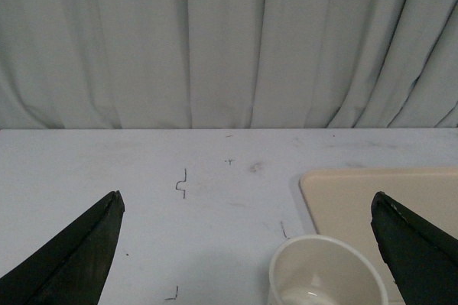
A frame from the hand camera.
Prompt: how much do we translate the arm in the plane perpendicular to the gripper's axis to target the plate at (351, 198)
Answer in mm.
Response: For the TCP to aim directly at the plate, the required in-plane correction is 200 mm right and 249 mm down.

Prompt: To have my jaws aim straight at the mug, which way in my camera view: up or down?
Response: Seen from the hand camera, aiming at the mug calls for a shift down.

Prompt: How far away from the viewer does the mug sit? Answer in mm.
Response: The distance from the camera to the mug is 314 mm.

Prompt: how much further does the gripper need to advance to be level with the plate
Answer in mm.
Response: Along where the gripper points, the separation between its tips and the plate is 268 mm.

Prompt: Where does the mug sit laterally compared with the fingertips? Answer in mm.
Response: The sideways correction needed to align the end effector with the mug is 110 mm right.

